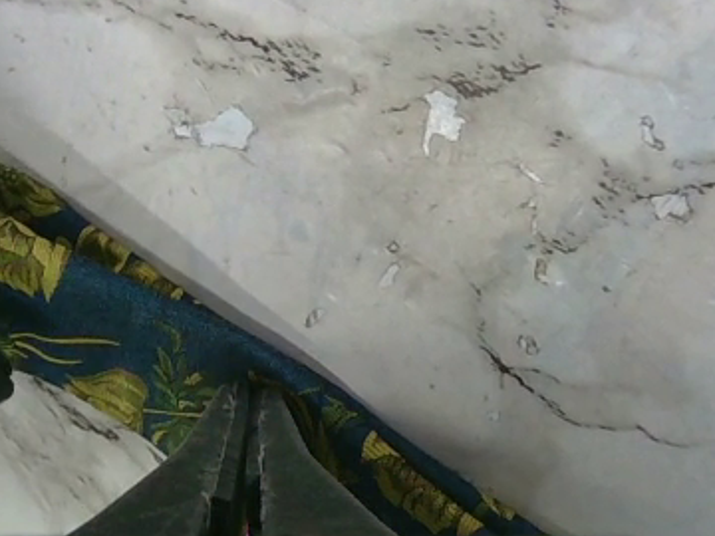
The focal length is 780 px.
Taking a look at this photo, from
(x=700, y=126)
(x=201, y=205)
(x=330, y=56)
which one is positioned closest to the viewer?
(x=700, y=126)

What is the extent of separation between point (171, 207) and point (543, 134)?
74mm

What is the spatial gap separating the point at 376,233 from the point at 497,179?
0.023 meters

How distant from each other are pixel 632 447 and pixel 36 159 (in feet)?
0.434

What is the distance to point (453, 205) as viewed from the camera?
0.409 ft

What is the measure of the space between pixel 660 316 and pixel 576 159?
0.083ft

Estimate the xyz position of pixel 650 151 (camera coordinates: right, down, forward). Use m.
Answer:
(0.039, -0.016, 0.110)

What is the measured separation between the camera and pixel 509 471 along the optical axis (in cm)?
13.1

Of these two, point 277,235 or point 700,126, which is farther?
point 277,235

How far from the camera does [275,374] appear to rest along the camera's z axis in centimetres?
14.4

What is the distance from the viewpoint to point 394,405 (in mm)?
139

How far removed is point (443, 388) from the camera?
5.26 inches

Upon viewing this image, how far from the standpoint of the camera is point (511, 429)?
12.9 cm

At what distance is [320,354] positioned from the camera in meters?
0.144

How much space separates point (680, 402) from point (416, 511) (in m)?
0.047

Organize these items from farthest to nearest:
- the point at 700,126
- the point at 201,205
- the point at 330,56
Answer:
the point at 201,205 → the point at 330,56 → the point at 700,126

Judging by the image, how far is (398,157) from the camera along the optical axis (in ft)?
0.417

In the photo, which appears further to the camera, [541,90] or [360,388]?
[360,388]

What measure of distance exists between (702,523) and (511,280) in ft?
0.150

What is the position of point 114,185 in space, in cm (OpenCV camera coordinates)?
(-5.0, -1.7, 15.9)

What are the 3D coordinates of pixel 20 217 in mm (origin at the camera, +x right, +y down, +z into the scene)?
(-71, -11, 160)

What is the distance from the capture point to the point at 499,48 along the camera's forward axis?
116 mm
